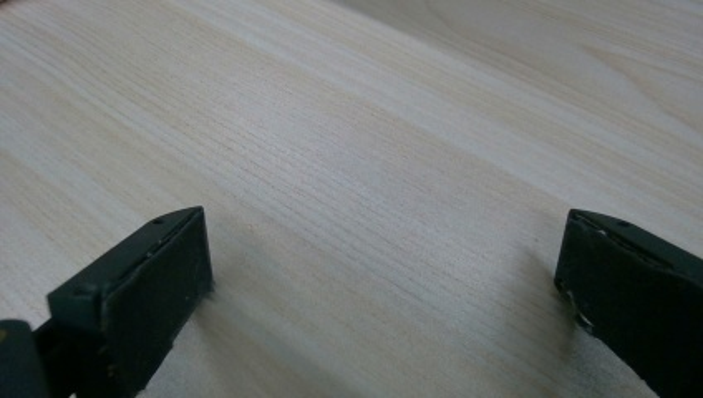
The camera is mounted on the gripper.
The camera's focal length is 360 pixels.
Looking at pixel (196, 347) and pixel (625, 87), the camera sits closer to pixel (196, 347).
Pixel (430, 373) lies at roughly 88mm from the camera.
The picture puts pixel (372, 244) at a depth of 103mm.
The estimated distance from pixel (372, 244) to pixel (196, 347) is 53mm.
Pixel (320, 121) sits 122mm from the camera.
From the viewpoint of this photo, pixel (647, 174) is 113mm away.
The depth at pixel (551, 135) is 120mm.
